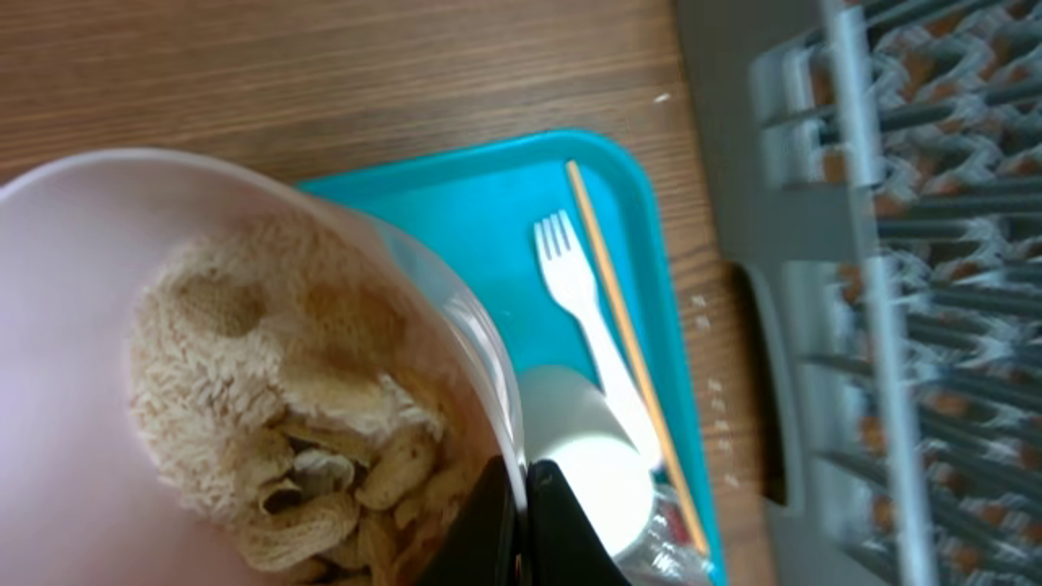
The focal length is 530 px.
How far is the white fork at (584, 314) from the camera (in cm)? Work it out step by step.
Physical size ≈ 15.5 cm
Edge pixels: (544, 219), (651, 469)
Size in pixels = √((651 − 544)² + (469 − 219)²) = 272 px
Distance from the camera = focal length × physical size ÷ size in pixels = 530 × 15.5 ÷ 272 = 30.2 cm
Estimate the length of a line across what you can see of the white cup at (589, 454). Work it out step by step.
Physical size ≈ 9.6 cm
Edge pixels: (523, 376), (647, 523)
Size in pixels = √((647 − 523)² + (523 − 376)²) = 192 px
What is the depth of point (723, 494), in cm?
32.5
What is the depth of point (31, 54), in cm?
24.0
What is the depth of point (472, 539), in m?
0.06
